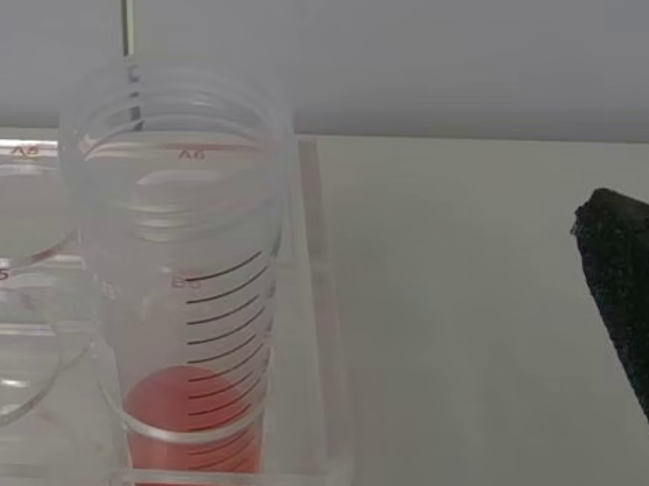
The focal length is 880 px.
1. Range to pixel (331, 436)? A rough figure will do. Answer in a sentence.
The camera sees pixel (331, 436) at a depth of 24 centimeters.
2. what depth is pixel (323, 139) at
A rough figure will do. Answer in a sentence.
The depth of pixel (323, 139) is 33 centimeters.
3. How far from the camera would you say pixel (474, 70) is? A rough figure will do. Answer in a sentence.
From the viewpoint of this photo, pixel (474, 70) is 32 centimeters away.
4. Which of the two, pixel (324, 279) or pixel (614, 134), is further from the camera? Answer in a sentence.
Out of pixel (324, 279) and pixel (614, 134), the one further from the camera is pixel (614, 134).
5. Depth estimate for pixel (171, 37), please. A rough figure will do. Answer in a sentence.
The estimated depth of pixel (171, 37) from the camera is 29 centimeters.
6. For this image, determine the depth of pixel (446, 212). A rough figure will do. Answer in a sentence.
Pixel (446, 212) is at a depth of 31 centimeters.
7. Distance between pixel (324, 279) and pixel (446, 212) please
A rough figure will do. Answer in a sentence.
The distance separating pixel (324, 279) and pixel (446, 212) is roughly 6 centimeters.
